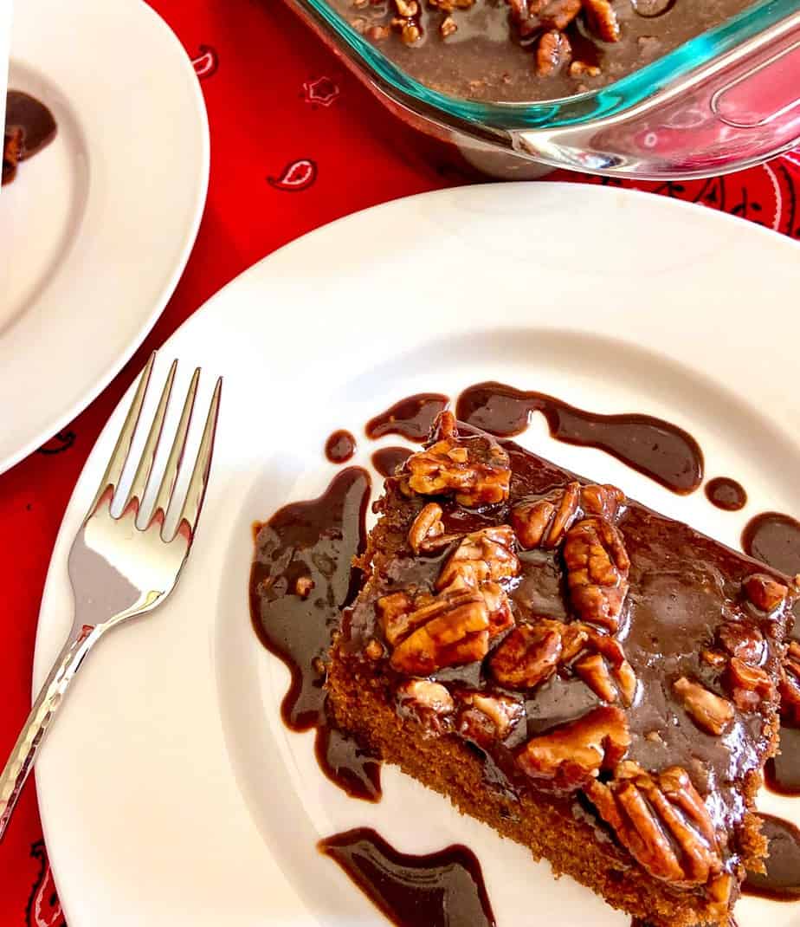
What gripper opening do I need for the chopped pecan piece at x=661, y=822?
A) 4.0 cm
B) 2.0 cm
B
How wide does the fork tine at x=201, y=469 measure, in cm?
0.4 cm
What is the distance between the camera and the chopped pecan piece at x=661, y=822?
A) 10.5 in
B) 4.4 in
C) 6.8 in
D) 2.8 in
A
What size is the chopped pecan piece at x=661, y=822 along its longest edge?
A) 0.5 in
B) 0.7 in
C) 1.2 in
C
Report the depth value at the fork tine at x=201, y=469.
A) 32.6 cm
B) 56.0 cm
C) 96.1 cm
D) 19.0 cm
A
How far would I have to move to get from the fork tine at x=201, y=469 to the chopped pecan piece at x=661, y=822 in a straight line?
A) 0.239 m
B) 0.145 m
B
